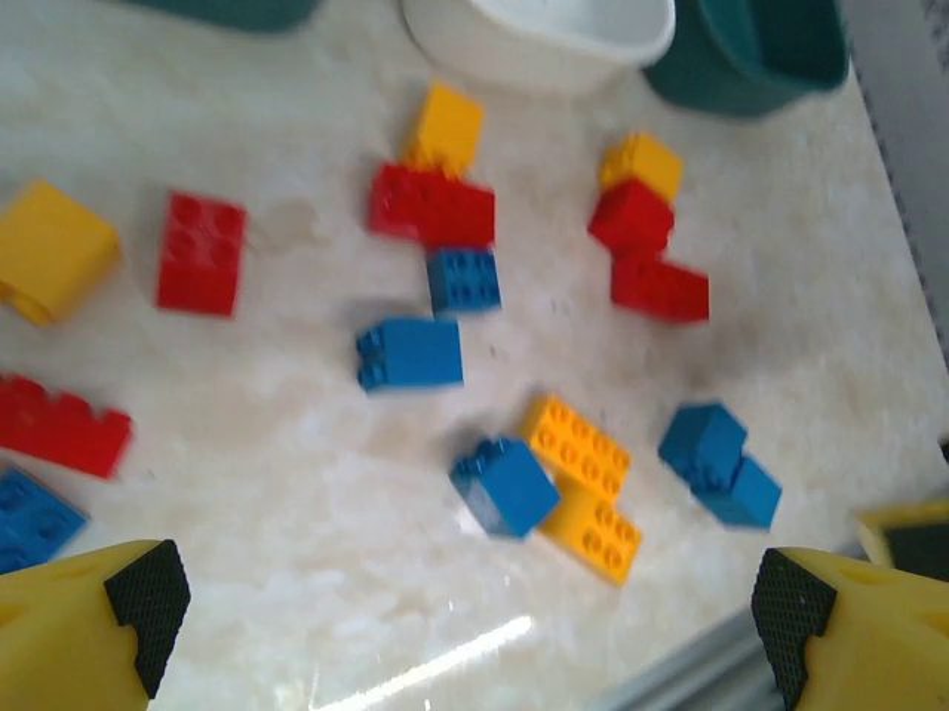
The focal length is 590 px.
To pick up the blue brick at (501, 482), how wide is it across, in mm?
41
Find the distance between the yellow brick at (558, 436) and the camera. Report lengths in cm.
31.0
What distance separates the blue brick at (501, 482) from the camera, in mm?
276
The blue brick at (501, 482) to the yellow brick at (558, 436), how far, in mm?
50
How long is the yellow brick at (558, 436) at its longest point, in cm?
6.6
